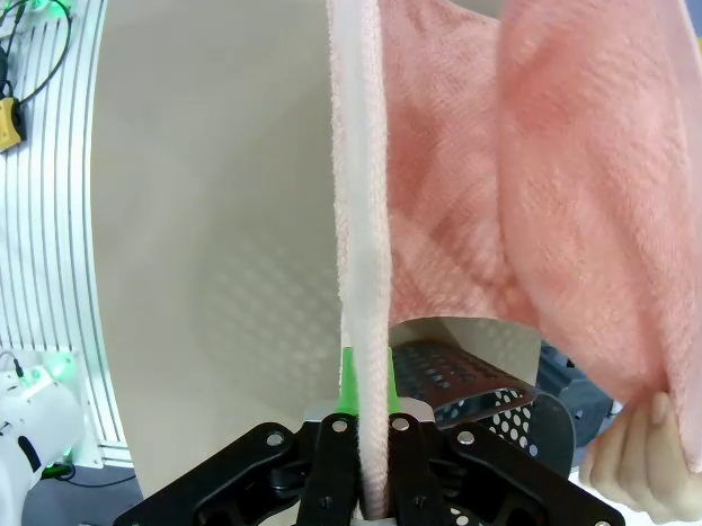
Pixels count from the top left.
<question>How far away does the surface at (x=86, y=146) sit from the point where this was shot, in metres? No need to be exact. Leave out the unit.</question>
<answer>0.54</answer>
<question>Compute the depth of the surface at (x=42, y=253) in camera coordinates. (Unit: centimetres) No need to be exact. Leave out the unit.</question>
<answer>55</answer>
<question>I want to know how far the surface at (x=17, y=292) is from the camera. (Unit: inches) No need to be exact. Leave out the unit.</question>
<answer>22</answer>
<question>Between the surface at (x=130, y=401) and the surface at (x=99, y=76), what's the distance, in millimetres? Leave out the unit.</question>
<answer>426</answer>
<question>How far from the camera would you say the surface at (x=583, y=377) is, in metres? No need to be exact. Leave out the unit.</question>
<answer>1.13</answer>
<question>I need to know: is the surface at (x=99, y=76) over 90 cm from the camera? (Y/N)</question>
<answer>N</answer>
